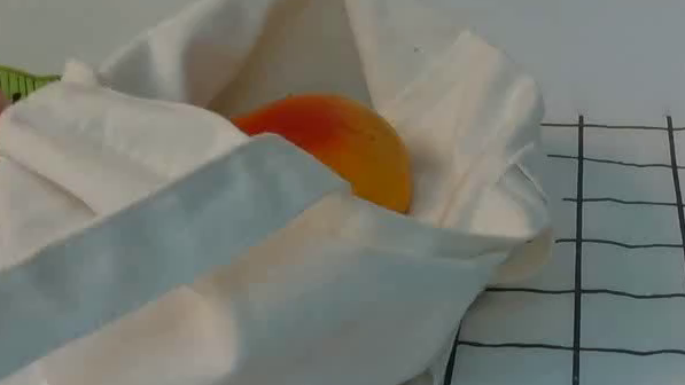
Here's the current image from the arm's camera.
Work out how far the bag seen at x=156, y=343 is from the surface at x=529, y=138. Round it.
~16 cm
Depth of the bag seen at x=156, y=343 from the viewer? Round it.
~30 cm
What's the front-to-back distance from the surface at x=529, y=138 to the surface at x=16, y=79, relative to the camera? Round it.
~17 cm
Tell me the distance between the camera and the surface at x=215, y=362. Round it.
~30 cm
From where this photo was taken, how far away is the surface at x=163, y=194? Round it.
~26 cm
Would you say the surface at x=387, y=374 sits under 21 cm away from the camera?
No
Does the surface at x=476, y=235 or the surface at x=620, y=273 sit farther from the camera?
The surface at x=620, y=273
